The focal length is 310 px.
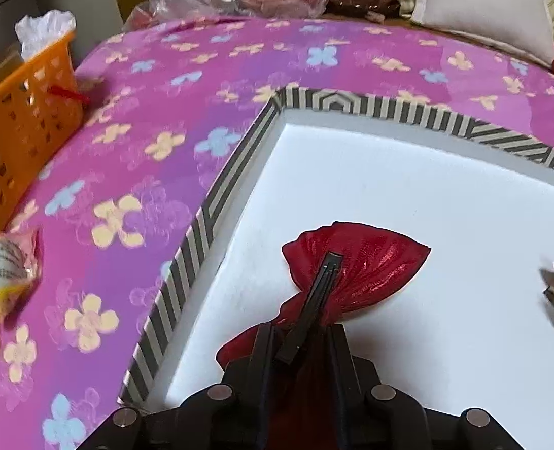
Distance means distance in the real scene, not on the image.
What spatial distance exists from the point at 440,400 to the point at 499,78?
0.412 metres

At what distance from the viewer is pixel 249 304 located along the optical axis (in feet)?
0.515

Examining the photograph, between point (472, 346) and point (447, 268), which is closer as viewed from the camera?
point (472, 346)

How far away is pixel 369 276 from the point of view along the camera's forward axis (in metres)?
0.131

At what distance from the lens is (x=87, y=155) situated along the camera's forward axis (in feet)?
0.909

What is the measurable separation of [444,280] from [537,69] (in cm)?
52.8

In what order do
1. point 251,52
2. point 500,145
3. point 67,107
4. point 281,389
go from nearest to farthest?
1. point 281,389
2. point 500,145
3. point 67,107
4. point 251,52

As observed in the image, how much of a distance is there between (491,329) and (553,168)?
0.518 ft

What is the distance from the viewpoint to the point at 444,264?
15.8 centimetres

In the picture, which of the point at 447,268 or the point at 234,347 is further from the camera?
the point at 447,268

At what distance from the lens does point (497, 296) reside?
0.464 ft

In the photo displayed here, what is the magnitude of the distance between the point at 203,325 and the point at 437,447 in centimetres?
12.5

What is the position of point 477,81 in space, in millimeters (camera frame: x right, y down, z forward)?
(244, -190, 305)

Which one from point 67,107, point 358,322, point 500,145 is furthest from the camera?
point 67,107

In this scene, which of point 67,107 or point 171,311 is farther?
point 67,107

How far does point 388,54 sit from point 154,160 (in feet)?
1.047

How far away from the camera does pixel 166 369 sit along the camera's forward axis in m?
0.128

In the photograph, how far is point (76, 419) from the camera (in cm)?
12.4

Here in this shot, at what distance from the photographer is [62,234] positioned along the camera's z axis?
8.16 inches

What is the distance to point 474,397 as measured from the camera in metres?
0.112

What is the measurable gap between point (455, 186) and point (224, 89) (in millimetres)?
250

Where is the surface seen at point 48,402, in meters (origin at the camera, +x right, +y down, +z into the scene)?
(-0.144, 0.101, 0.130)

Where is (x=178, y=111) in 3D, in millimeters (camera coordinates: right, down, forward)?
(-102, -118, 297)
